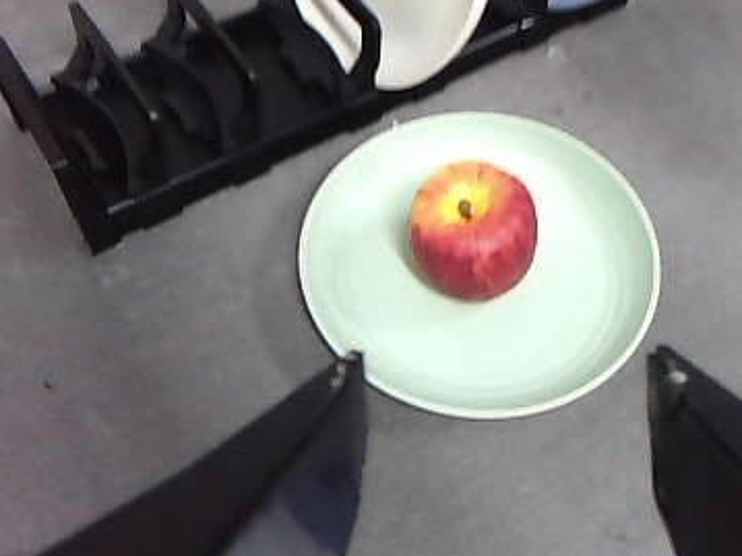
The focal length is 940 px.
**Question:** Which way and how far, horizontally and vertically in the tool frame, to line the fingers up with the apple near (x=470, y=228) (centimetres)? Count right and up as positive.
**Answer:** (-2.0, -11.5)

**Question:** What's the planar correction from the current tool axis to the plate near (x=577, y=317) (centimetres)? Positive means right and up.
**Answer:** (3.8, -17.8)

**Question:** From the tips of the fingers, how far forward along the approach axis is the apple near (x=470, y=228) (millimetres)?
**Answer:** 329

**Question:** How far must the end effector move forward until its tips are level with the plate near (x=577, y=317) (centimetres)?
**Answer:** 35.1

